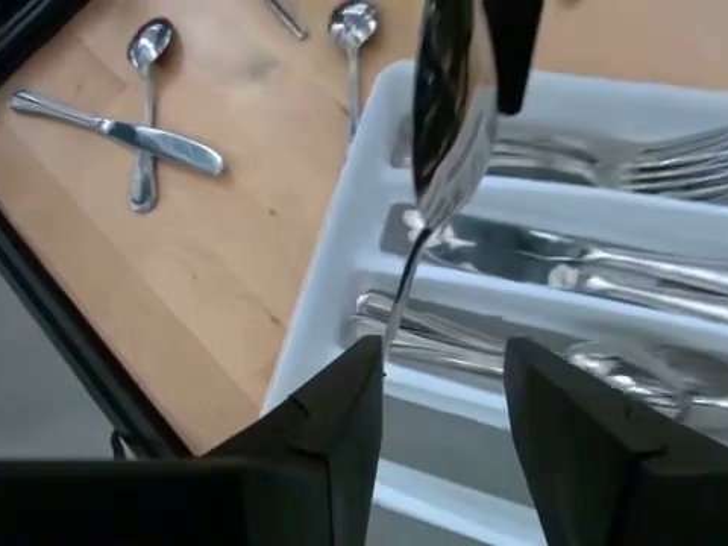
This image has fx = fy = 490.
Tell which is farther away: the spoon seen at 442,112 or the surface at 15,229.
The surface at 15,229 is the more distant one.

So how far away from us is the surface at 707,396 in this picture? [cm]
I'd say 22.2 centimeters.

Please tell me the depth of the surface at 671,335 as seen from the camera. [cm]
23.1 centimeters from the camera.

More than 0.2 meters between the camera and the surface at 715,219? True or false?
true

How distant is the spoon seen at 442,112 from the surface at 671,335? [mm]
Looks like 196 millimeters.

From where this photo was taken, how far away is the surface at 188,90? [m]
About 0.408 meters from the camera.

